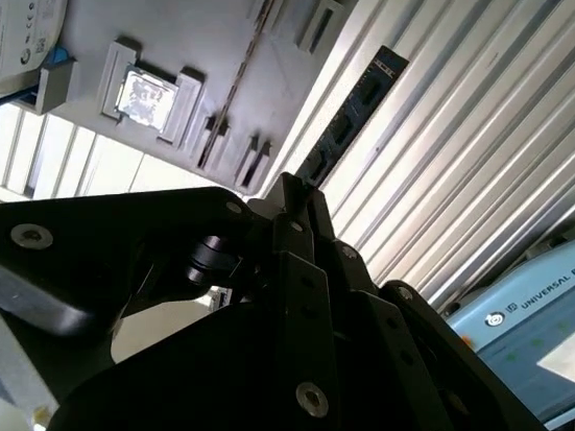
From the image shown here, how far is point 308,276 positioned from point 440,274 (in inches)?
13.12

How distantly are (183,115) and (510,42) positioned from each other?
0.237 meters

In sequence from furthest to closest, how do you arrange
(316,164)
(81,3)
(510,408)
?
1. (81,3)
2. (316,164)
3. (510,408)

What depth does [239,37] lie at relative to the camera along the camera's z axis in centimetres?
28.0

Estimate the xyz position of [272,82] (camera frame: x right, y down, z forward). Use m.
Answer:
(-0.011, -0.095, 0.297)

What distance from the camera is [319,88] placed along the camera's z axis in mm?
303

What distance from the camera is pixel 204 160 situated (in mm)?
305

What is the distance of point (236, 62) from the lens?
289 millimetres

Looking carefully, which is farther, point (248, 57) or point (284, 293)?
point (248, 57)

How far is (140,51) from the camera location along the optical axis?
0.283 metres

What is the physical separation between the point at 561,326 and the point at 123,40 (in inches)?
17.33

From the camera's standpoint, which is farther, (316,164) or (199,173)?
(199,173)

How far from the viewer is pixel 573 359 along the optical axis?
40.9 cm

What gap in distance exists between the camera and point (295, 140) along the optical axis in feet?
1.060

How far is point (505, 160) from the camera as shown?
1.101ft

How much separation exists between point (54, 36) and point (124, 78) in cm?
4.8

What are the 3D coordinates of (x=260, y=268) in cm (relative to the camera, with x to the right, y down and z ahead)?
(-0.7, 1.4, 10.5)
